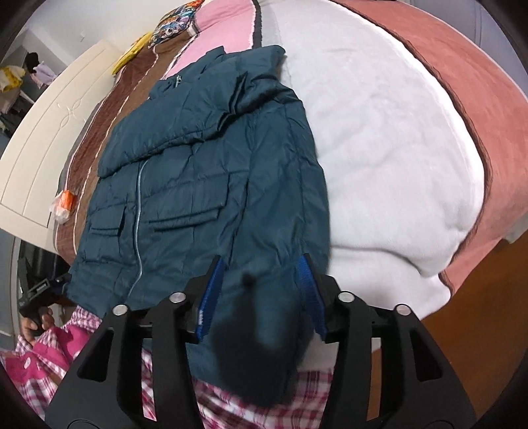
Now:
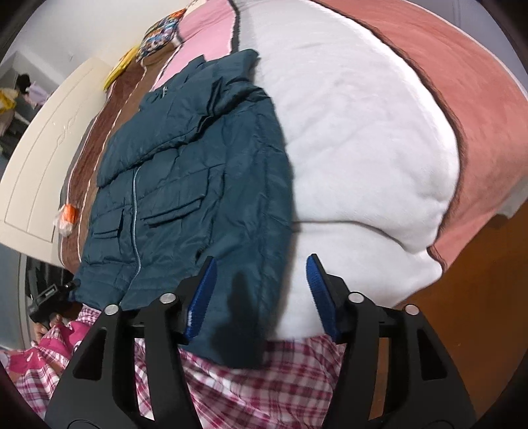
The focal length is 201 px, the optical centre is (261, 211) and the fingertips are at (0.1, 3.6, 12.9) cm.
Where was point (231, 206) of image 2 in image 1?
[258, 224]
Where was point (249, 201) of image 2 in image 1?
[282, 222]
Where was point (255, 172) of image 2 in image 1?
[287, 187]
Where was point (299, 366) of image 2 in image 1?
[322, 395]
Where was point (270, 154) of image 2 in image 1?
[304, 167]
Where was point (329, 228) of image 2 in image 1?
[362, 256]
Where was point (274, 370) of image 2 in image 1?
[298, 400]
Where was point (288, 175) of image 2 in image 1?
[325, 194]
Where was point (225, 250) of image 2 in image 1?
[252, 275]
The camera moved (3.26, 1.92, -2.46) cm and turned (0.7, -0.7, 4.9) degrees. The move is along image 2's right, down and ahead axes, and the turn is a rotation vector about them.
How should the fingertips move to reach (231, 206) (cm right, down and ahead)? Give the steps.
Match in image 1: (258, 224)
Lens distortion: small
Corrected for the turn = (258, 224) rotated by (-0.7, 0.7, -4.9) degrees = (262, 227)
Disparity in x = 262 − 231 = 31 px
Pixels from centre = 262 − 261 = 1 px
Depth = (focal length × move right − pixels from centre × move ahead) ÷ disparity = (201 × 3.26 − 1 × (-2.46)) ÷ 31 = (655.26 − (-2.46)) ÷ 31 = 657.72 ÷ 31 = 21.2 cm
Right of the camera = (x − centre x) × depth ÷ focal length = (231 − 261) × 21.2 ÷ 201 = -3.2 cm
Down from the camera = (y − centre y) × depth ÷ focal length = (206 − 211) × 21.2 ÷ 201 = -0.5 cm
Offset = (right, down, depth) − fingertips = (-3.2, -0.5, 21.2) − (0.1, 3.6, 12.9) = (-3.3, -4.1, 8.3) cm
Would the fingertips close on that exact spot? no
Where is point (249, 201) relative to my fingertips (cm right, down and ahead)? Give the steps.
Match in image 1: (282, 222)
Lens distortion: small
Corrected for the turn = (282, 222) rotated by (-0.7, 0.7, -4.9) degrees = (285, 223)
Disparity in x = 285 − 249 = 36 px
Pixels from centre = 285 − 261 = 24 px
Depth = (focal length × move right − pixels from centre × move ahead) ÷ disparity = (201 × 3.26 − 24 × (-2.46)) ÷ 36 = (655.26 − (-59.04)) ÷ 36 = 714.3 ÷ 36 = 19.8 cm
Right of the camera = (x − centre x) × depth ÷ focal length = (249 − 261) × 19.8 ÷ 201 = -1.2 cm
Down from the camera = (y − centre y) × depth ÷ focal length = (201 − 211) × 19.8 ÷ 201 = -1.0 cm
Offset = (right, down, depth) − fingertips = (-1.2, -1.0, 19.8) − (0.1, 3.6, 12.9) = (-1.3, -4.6, 6.9) cm
Would the fingertips close on that exact spot? no
